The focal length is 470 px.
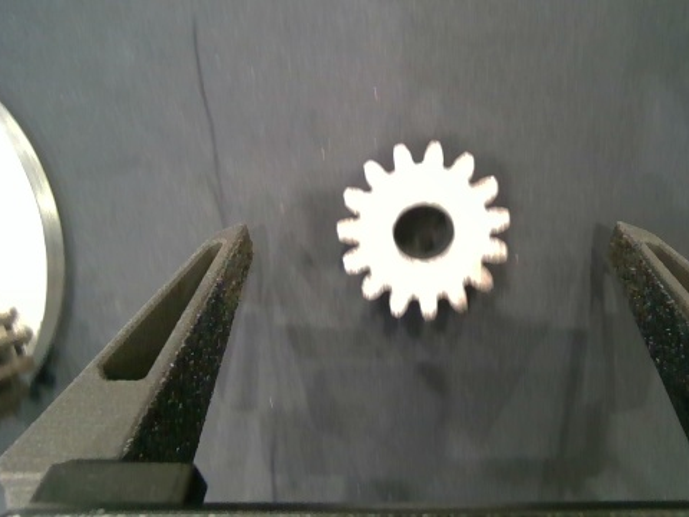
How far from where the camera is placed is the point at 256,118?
0.138m

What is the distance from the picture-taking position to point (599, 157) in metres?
0.125

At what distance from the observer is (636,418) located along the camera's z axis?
13.4 centimetres

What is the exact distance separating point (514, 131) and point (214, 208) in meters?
0.090

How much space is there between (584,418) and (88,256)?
0.527 ft

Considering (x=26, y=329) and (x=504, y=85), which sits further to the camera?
(x=26, y=329)

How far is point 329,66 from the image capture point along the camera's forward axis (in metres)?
0.133

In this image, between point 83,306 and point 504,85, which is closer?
point 504,85

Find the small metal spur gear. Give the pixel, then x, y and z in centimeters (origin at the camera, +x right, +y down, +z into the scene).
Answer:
[422,231], at (2.3, -0.8, 13.2)

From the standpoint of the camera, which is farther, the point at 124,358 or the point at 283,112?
the point at 283,112

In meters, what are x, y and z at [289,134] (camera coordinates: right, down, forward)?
(-0.016, -0.036, 0.137)

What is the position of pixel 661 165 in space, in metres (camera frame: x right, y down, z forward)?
(0.089, -0.026, 0.123)

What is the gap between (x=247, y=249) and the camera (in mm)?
130

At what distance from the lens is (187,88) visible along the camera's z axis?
13.9cm

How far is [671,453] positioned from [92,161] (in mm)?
197

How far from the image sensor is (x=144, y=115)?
0.142 meters

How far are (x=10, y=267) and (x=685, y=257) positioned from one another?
19.9cm

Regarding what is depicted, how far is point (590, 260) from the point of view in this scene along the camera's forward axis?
0.425ft
